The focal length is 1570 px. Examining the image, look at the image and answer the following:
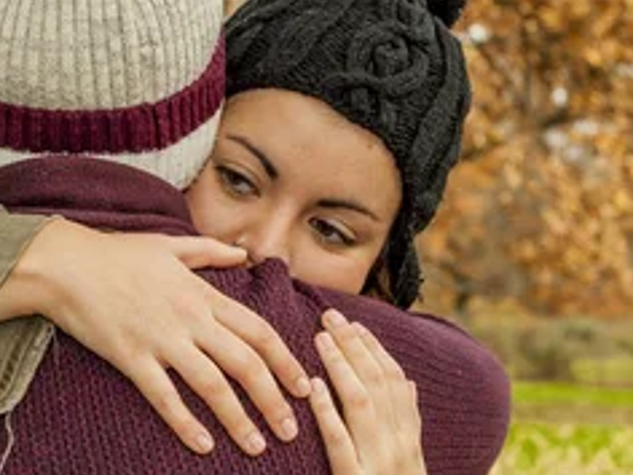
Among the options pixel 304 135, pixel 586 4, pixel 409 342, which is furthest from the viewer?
pixel 586 4

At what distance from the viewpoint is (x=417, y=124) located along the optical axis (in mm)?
1982

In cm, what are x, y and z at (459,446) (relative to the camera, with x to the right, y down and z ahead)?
(16, 24, 180)

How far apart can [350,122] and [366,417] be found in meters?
0.55

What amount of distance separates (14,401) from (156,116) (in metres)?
0.33

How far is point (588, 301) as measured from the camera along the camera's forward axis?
1745 inches

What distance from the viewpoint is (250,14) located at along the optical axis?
2079mm

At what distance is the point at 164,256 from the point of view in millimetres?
1522

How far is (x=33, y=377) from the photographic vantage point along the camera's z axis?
1.42 m

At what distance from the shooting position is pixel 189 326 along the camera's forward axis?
145 centimetres

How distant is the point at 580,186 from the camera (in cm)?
1711

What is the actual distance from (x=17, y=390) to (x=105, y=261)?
0.16 meters

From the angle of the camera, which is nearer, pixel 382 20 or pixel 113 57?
pixel 113 57

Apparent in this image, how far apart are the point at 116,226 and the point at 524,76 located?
11654 mm

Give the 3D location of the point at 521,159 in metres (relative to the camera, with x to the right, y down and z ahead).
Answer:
(2.05, -0.77, 15.73)

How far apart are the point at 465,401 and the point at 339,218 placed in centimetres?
39

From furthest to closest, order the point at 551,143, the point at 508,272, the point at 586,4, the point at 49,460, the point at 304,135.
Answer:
the point at 508,272, the point at 551,143, the point at 586,4, the point at 304,135, the point at 49,460

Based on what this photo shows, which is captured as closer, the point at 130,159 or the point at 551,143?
the point at 130,159

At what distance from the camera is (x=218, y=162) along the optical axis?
202 centimetres

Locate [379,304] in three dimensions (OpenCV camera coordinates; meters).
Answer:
(0.07, 0.07, 1.68)

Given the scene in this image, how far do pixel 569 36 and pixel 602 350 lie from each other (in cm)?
2850

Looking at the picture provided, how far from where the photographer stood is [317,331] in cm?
158
